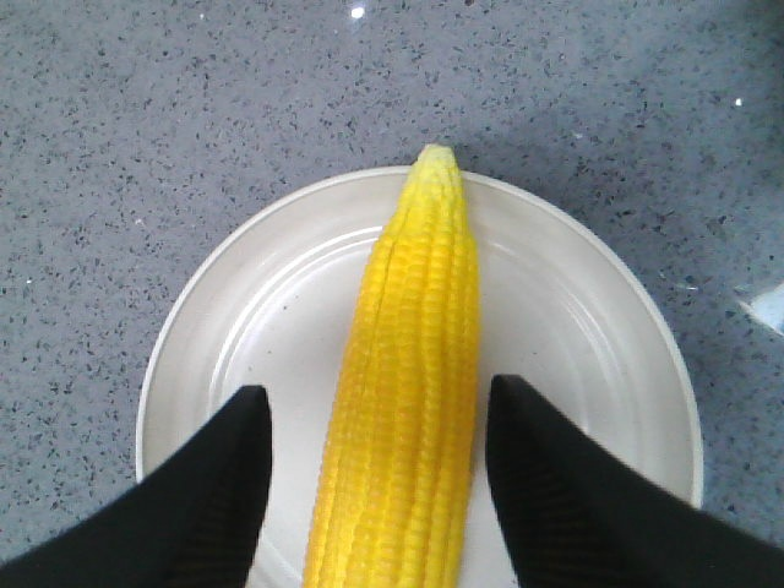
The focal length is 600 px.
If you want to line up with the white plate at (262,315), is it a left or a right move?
Left.

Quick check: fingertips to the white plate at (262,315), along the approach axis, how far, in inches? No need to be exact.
5 inches.

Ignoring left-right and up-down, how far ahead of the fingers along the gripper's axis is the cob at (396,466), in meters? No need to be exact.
0.04 meters.

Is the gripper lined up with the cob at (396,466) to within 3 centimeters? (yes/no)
No.

